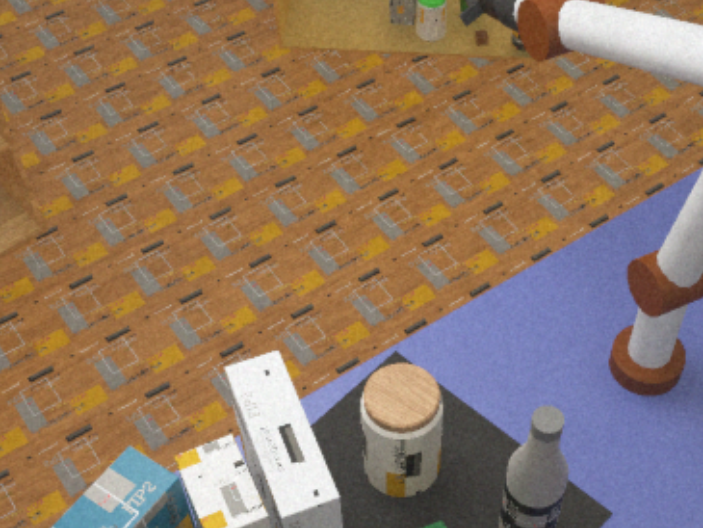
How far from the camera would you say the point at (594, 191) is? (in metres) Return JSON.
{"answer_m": 2.73}
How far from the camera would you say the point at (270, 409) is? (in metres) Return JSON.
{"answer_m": 1.06}
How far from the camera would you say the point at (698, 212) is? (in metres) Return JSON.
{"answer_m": 1.05}
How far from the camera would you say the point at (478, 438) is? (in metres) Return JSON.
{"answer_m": 1.26}
